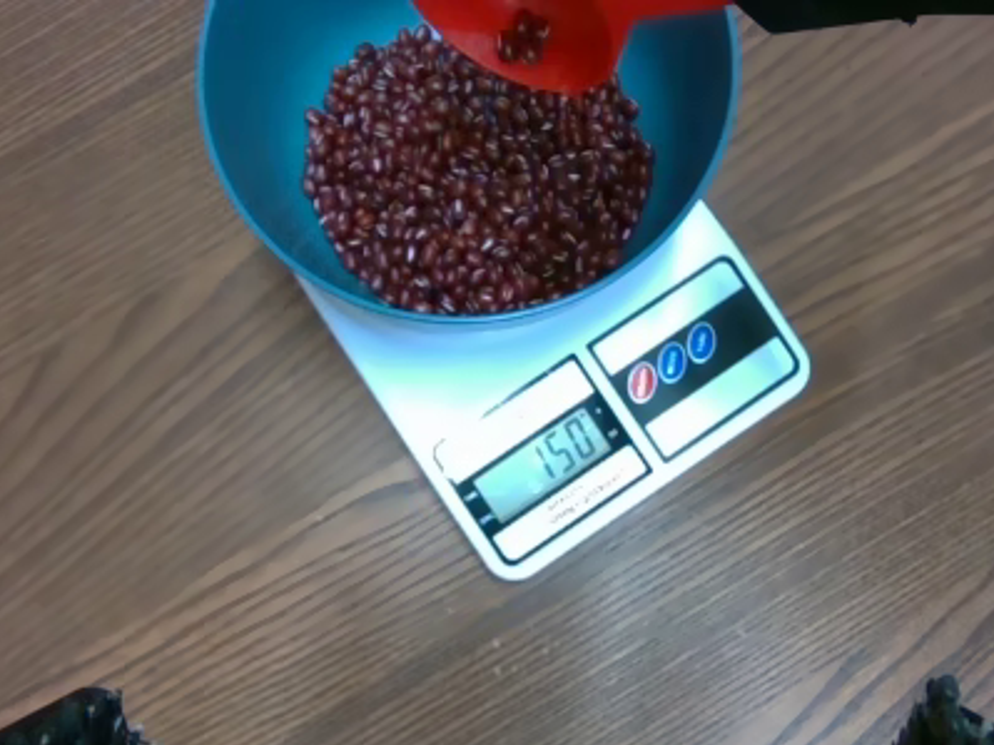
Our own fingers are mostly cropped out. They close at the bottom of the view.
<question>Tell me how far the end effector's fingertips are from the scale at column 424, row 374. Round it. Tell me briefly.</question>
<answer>I'd put it at 9 in.</answer>
